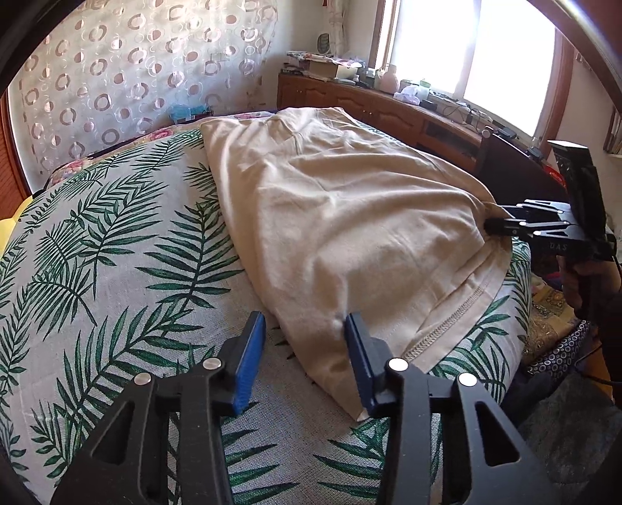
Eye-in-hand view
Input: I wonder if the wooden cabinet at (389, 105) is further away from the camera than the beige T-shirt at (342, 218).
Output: Yes.
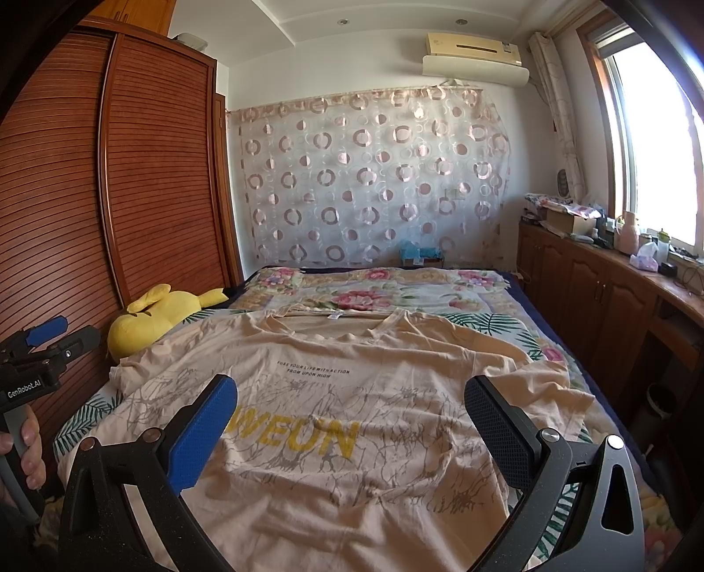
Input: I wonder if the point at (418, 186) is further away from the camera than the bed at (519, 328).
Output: Yes.
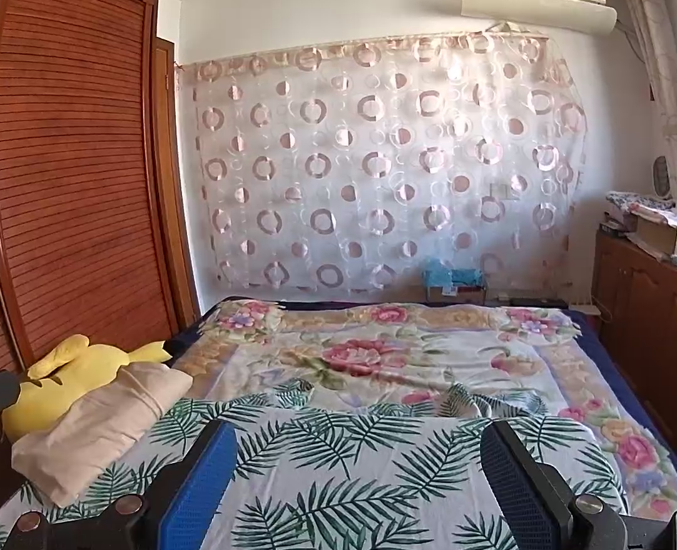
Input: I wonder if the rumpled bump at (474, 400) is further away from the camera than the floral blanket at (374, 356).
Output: No.
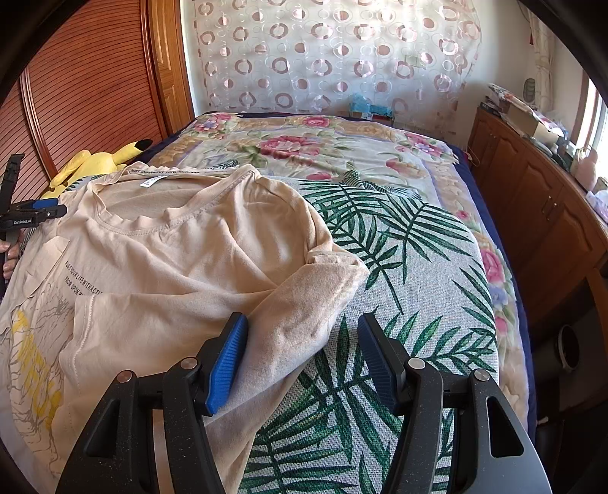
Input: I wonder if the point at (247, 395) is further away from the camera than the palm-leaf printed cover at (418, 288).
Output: No.
